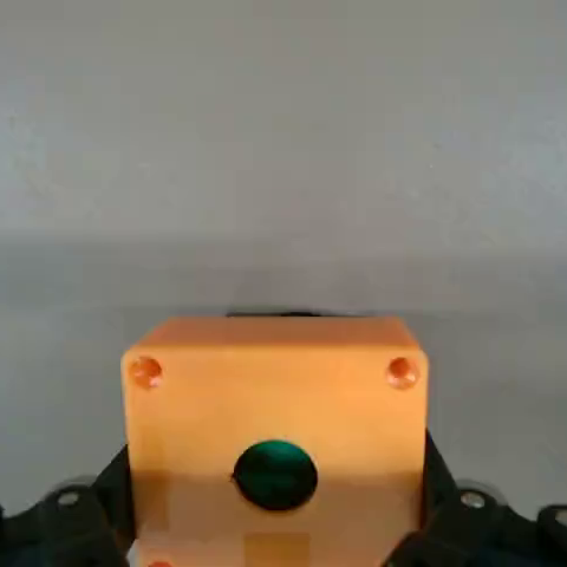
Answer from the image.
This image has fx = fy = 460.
To aim the arm at the orange button box at (197, 415), jog it 2 cm to the left and 2 cm up.
The green button at (274, 475) sits 3 cm from the gripper's fingertips.
